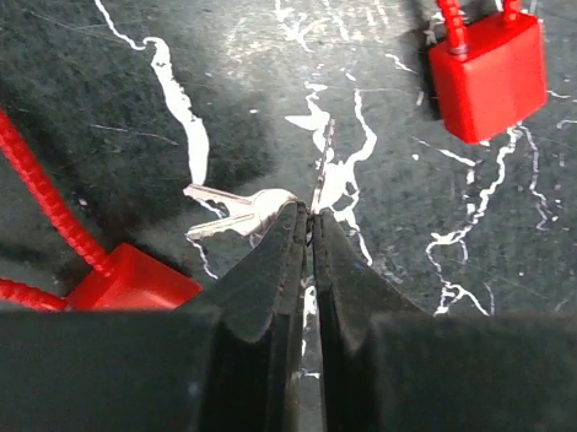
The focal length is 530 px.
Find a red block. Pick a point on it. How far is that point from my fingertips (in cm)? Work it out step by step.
Where the fingertips would meet: pixel (308, 219), depth: about 14.9 cm
Red block: pixel (490, 82), depth: about 16.1 cm
Forward = object depth - fingertip depth = 16.1 - 14.9 = 1.2 cm
Right of the fingertips: about 5.5 cm
Down from the fingertips: about -4.0 cm
Distance = sqrt(forward^2 + right^2 + down^2) = sqrt(1.2^2 + 5.5^2 + (-4.0)^2) = 6.9 cm
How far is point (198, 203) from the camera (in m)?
0.17
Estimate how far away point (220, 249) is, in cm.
17.6
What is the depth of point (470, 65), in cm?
15.6
